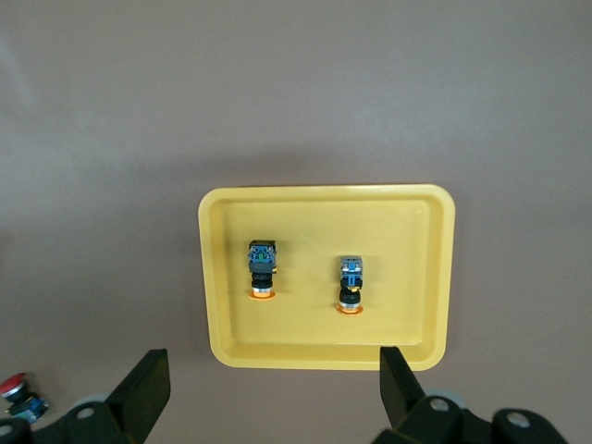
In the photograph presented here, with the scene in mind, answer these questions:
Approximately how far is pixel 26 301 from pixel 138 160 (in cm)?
30.3

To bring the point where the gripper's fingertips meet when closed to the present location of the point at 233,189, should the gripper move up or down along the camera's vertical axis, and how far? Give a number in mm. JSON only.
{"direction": "up", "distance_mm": 105}

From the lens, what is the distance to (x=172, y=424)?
587 millimetres

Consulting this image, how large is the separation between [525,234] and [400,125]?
222 mm

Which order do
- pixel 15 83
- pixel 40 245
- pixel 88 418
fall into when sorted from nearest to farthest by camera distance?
pixel 88 418 < pixel 15 83 < pixel 40 245

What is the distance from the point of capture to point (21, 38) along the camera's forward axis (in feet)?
1.558

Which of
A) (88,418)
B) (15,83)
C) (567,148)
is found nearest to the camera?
(88,418)

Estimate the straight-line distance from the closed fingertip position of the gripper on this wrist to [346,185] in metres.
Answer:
0.332

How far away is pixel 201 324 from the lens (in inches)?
21.39

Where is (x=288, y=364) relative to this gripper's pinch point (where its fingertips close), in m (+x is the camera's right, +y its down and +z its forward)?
(-0.004, 0.145, 0.354)

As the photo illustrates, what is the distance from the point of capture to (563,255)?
0.471 meters

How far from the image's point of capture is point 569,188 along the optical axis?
45.2 cm

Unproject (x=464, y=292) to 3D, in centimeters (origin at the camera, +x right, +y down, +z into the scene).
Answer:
(23.1, 9.6, 49.4)

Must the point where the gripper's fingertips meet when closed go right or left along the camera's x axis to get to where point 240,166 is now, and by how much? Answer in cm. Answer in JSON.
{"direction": "left", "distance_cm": 6.8}

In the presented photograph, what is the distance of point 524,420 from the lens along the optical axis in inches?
3.67

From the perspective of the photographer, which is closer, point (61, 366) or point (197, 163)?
point (197, 163)

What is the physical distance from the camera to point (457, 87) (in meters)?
0.439

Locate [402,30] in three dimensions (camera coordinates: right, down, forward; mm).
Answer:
(127, -234, 431)

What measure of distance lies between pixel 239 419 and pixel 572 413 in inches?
19.60

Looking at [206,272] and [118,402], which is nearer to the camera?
[118,402]

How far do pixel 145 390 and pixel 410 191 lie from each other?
392mm

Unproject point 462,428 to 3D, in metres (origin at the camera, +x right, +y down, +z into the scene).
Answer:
(0.045, 0.056, 0.097)

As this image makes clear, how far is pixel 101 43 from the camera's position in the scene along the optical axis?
0.467 meters

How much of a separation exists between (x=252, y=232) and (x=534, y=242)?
0.380 meters

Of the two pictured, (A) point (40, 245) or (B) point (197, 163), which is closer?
(B) point (197, 163)

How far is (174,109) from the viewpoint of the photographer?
0.477m

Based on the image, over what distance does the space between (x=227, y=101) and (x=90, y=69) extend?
0.192m
